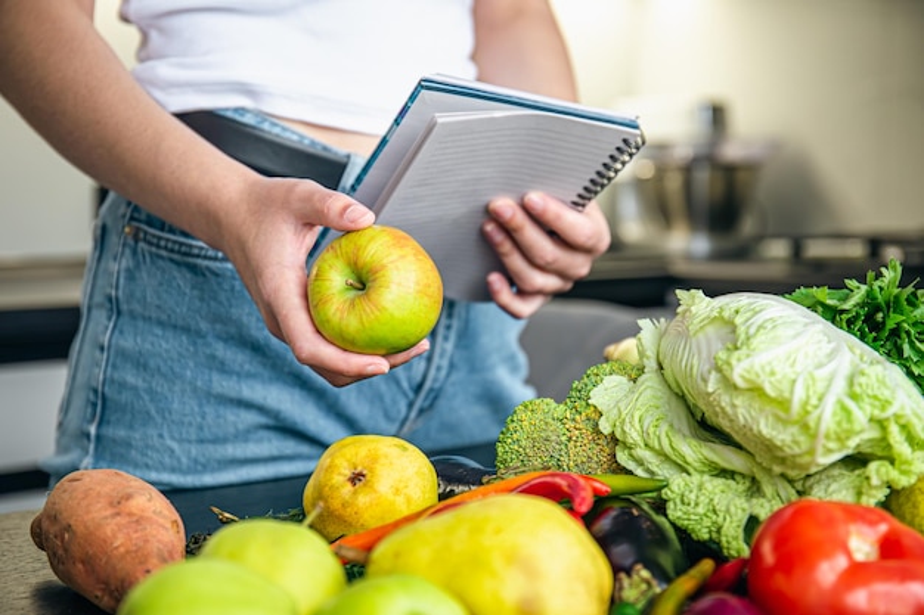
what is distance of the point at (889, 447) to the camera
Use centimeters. The depth is 81.4 centimeters.
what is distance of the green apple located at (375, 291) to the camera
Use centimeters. The depth is 94.2 centimeters.
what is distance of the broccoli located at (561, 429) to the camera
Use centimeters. The depth is 94.4 centimeters.
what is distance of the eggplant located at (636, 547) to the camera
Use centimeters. The depth is 77.1 centimeters.
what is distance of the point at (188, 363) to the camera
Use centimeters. The depth is 119.1 centimeters.
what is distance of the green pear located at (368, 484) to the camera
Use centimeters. The depth is 87.8 centimeters.
